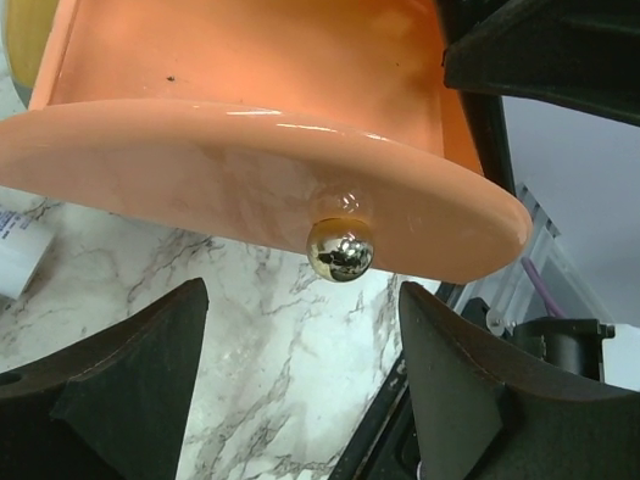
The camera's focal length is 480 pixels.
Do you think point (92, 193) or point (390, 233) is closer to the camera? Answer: Point (92, 193)
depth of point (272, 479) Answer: About 13.2 inches
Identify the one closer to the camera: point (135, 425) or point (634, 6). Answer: Point (135, 425)
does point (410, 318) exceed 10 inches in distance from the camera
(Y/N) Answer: N
